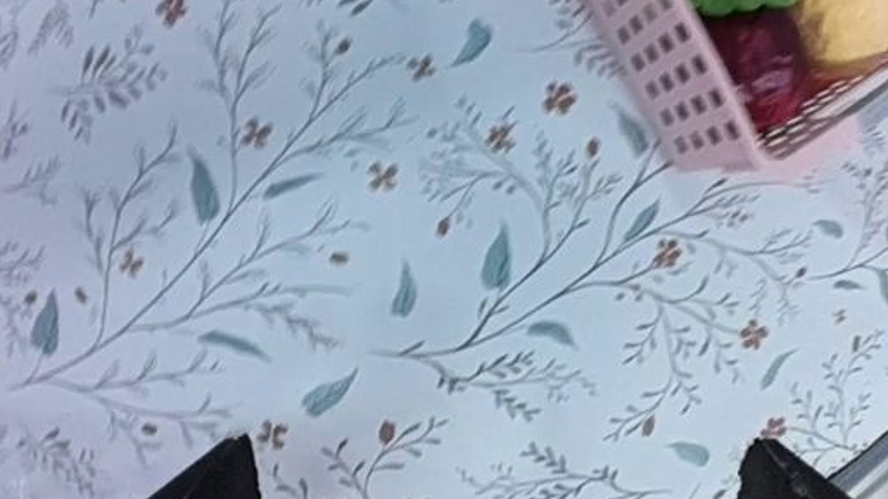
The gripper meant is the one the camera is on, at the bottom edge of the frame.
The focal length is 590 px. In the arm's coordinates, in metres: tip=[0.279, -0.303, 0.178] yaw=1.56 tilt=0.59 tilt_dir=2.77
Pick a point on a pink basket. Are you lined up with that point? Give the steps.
Pink basket: pixel (678, 76)
Going straight down, the gripper lands at: (414, 332)
Gap right in the picture ≈ 0.106 m
Gap up in the picture ≈ 0.111 m
Picture right, in the arm's axes = (cos(yaw), sin(yaw)) = (cos(1.56), sin(1.56)) = (0.011, 1.000)
Picture up, in the arm's axes = (-sin(yaw), cos(yaw)) = (-1.000, 0.011)
Move = gap right × picture right + gap up × picture up = 0.106 × (0.011, 1.000) + 0.111 × (-1.000, 0.011) = (-0.110, 0.107) m
New position = tip + move = (0.279, -0.303) + (-0.110, 0.107) = (0.169, -0.196) m
Length of the move = √((-0.110)² + 0.107²) = 0.153 m
Lined up (within 0.02 m)? 0.153 ≥ 0.02, so no
